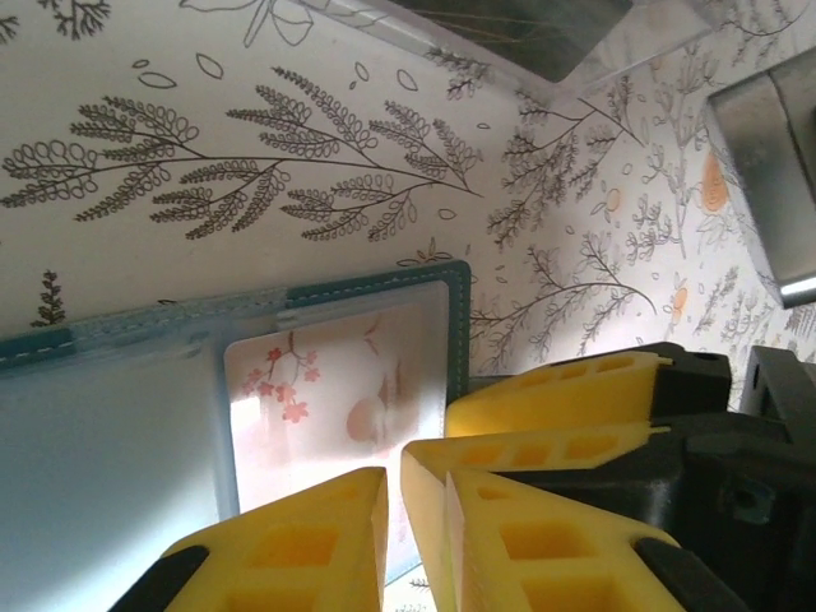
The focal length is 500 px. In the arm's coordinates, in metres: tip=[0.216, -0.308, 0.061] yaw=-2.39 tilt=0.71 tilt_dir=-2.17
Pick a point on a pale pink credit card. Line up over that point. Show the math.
Pale pink credit card: at (334, 383)
Spot straight below the gripper: (304, 400)
Gap right in the picture ≈ 0.009 m
Gap up in the picture ≈ 0.001 m
Picture right, in the arm's axes = (cos(yaw), sin(yaw)) = (cos(-2.39), sin(-2.39)) = (-0.731, -0.683)
Picture up, in the arm's axes = (-sin(yaw), cos(yaw)) = (0.683, -0.731)
Move = gap right × picture right + gap up × picture up = 0.009 × (-0.731, -0.683) + 0.001 × (0.683, -0.731) = (-0.006, -0.007) m
Target = tip + move = (0.216, -0.308) + (-0.006, -0.007) = (0.210, -0.315) m
Distance to move = √((-0.006)² + (-0.007)²) = 0.009 m
Lined up already (within 0.02 m)? 0.009 < 0.02, so yes
